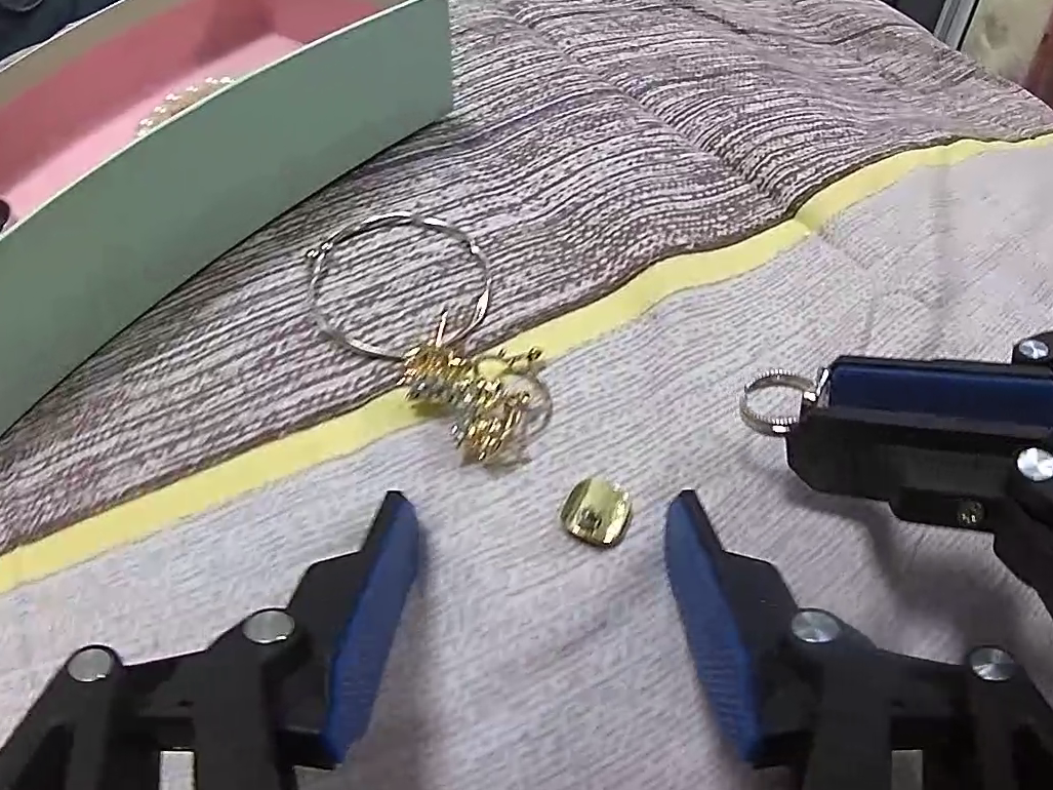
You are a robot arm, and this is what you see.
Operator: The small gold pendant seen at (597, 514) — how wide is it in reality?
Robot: Roughly 1.4 cm.
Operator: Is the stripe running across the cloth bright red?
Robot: No, it's yellow.
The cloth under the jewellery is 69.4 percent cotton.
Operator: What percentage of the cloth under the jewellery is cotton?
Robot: The cloth is 69.4 percent cotton.
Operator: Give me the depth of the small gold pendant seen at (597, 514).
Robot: Roughly 12.5 cm.
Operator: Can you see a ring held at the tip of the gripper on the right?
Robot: Yes, a silver-coloured one.
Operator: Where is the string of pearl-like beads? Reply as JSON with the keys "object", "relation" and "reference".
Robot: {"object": "string of pearl-like beads", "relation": "in", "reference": "box with a pink interior"}
